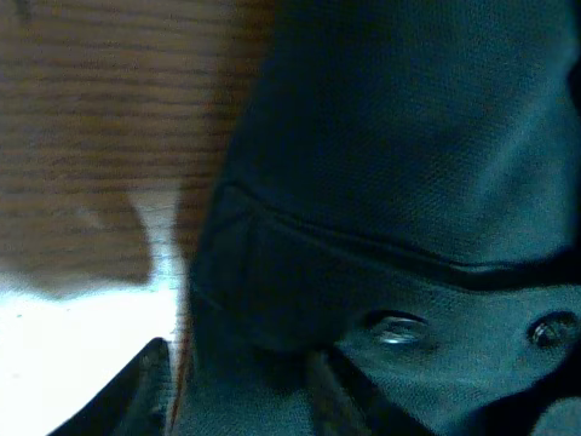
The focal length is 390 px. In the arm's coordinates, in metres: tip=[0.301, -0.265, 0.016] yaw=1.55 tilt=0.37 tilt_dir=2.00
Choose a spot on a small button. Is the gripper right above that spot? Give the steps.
Small button: pixel (552, 332)
Where the gripper would land: (231, 350)
Offset right in the picture ≈ 0.084 m
Offset up in the picture ≈ 0.001 m
Picture right, in the arm's axes = (cos(yaw), sin(yaw)) = (cos(1.55), sin(1.55)) = (0.021, 1.000)
Picture up, in the arm's axes = (-sin(yaw), cos(yaw)) = (-1.000, 0.021)
Move = offset right × picture right + offset up × picture up = 0.084 × (0.021, 1.000) + 0.001 × (-1.000, 0.021) = (0.001, 0.084) m
New position = tip + move = (0.301, -0.265) + (0.001, 0.084) = (0.302, -0.181) m
Distance to move = √(0.001² + 0.084²) = 0.084 m
Lined up (within 0.02 m)? 0.084 ≥ 0.02, so no
